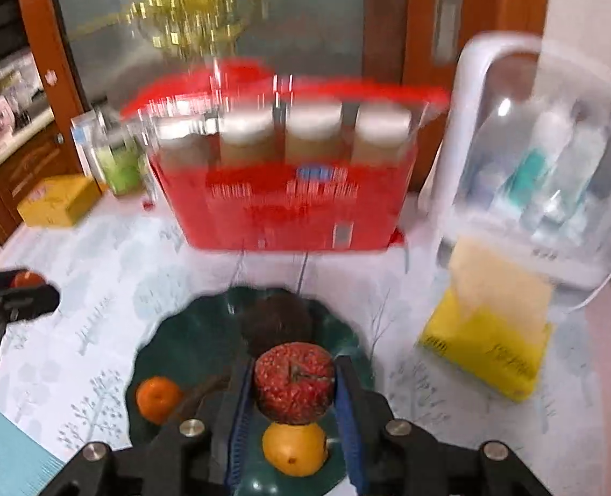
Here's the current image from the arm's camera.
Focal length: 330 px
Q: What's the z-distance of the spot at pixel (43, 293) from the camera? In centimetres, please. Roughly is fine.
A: Approximately 14 cm.
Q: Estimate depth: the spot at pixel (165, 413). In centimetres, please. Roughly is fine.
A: Approximately 25 cm.
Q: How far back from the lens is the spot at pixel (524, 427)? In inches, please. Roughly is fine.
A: Approximately 10 in.
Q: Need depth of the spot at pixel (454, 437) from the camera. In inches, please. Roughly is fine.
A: Approximately 10 in.
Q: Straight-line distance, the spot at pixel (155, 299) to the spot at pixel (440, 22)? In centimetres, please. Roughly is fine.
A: Approximately 52 cm.
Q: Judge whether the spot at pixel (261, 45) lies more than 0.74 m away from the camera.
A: No.
